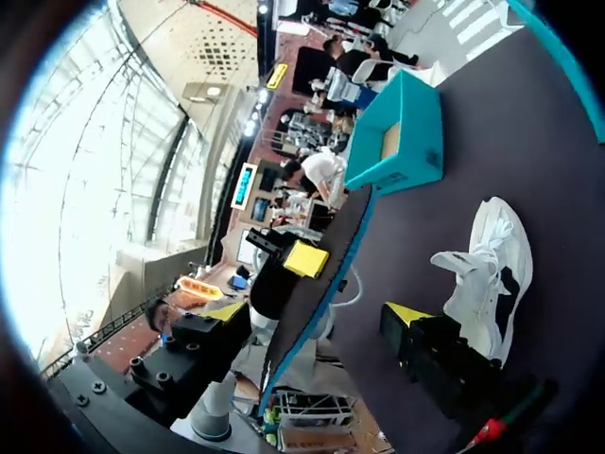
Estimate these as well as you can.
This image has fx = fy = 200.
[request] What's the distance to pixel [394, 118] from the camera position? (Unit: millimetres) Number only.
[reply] 611
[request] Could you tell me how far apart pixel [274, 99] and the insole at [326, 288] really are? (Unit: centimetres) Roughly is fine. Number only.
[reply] 702
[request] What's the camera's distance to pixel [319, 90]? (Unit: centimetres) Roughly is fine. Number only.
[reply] 355
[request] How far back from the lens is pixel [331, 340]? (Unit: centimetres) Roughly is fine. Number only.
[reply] 79
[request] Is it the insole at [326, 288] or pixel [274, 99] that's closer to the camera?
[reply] insole at [326, 288]
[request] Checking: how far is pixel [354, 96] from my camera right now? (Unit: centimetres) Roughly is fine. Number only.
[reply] 241
